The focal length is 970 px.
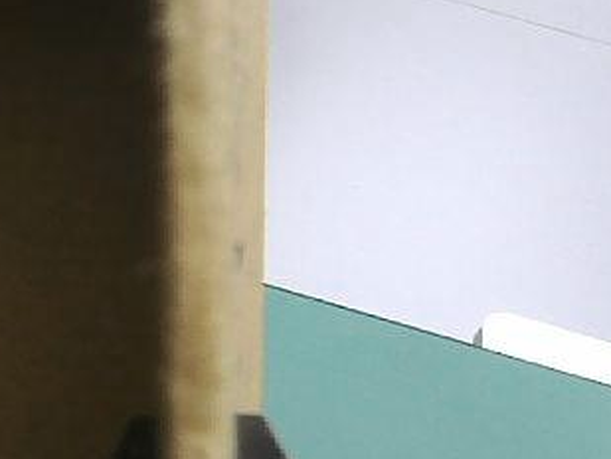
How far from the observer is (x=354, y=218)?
1.992m

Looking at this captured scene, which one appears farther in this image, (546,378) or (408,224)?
(408,224)

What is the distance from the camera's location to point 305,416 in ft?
2.088

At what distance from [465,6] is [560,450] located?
2.030 meters

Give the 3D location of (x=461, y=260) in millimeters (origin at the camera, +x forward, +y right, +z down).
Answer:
(2000, 307, 61)

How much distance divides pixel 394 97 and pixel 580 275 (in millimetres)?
563

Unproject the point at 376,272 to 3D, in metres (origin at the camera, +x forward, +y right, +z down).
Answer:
(1.918, 0.136, 0.082)

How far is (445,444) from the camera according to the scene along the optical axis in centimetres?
65.5

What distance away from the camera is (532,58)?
8.188 ft

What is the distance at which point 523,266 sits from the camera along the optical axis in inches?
80.04

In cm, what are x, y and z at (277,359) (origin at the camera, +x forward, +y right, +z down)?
(65.7, -1.9, 8.7)

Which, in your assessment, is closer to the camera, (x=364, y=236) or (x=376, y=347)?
(x=376, y=347)

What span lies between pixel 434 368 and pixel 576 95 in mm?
1884

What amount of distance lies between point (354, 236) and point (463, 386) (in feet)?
4.187

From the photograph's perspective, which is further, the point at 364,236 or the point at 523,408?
the point at 364,236

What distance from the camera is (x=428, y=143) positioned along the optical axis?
2195 mm

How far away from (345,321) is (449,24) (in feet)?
6.306

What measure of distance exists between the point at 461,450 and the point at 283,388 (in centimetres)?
12.2

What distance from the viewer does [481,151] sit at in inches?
87.42

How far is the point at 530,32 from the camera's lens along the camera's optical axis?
256.9 cm

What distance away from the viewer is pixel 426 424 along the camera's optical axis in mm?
661
